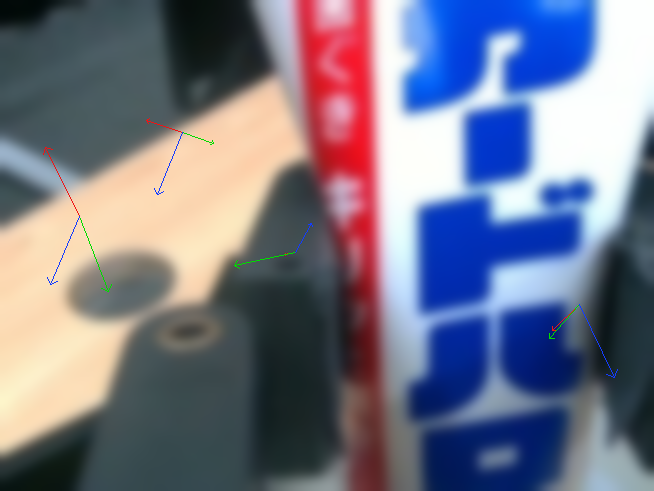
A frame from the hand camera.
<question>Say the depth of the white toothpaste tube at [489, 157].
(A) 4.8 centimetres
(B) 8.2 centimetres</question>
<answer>B</answer>
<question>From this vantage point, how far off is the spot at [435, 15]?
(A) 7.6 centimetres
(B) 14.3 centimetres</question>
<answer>A</answer>
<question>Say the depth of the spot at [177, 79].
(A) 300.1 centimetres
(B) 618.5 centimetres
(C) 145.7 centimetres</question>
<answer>C</answer>
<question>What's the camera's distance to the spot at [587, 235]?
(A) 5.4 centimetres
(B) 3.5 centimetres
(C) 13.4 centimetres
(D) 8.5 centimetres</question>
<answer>D</answer>
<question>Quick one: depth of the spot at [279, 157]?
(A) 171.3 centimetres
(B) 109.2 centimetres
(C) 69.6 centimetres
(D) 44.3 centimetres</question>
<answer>D</answer>
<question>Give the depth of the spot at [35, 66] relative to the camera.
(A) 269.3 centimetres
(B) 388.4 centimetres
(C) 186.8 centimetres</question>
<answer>C</answer>
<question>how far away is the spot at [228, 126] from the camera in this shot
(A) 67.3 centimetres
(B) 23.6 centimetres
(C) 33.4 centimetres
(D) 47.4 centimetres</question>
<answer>D</answer>
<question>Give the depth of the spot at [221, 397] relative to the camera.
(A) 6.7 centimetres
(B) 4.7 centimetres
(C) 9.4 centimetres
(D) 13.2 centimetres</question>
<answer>A</answer>
